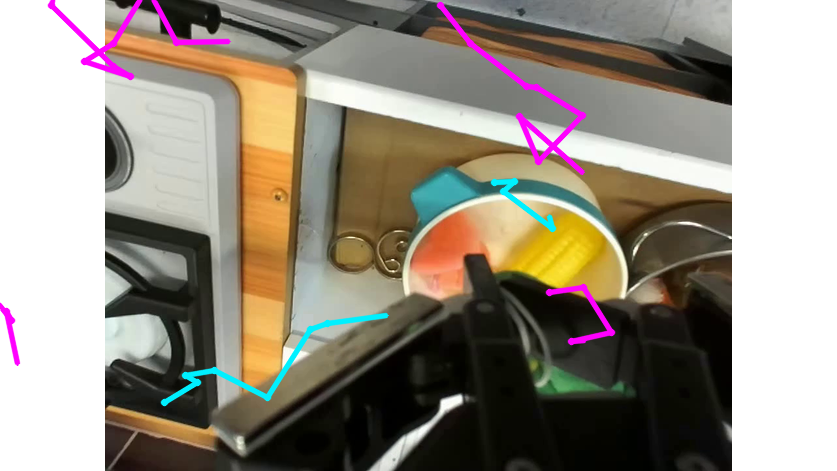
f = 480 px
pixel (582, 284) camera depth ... 12in
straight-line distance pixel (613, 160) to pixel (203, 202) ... 7in
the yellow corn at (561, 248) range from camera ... 12in
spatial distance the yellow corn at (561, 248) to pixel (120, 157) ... 9in
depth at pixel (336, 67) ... 9in
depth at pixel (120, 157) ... 8in
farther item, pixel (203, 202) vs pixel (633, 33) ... Pixel (633, 33)
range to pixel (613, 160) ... 9in
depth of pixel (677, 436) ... 3in
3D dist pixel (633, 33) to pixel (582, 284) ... 22in
